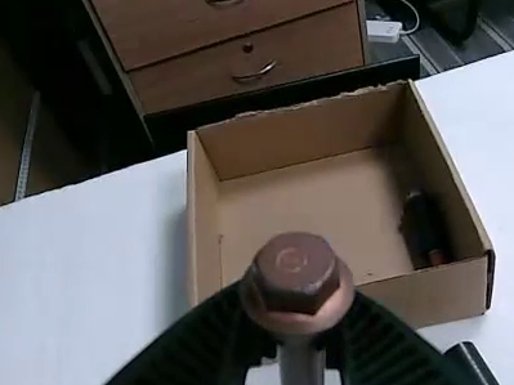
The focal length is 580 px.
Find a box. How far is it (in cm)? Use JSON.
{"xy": [329, 168], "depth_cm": 42.2}
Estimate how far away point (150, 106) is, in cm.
130.0
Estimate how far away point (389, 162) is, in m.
0.418
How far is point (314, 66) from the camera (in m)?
1.351
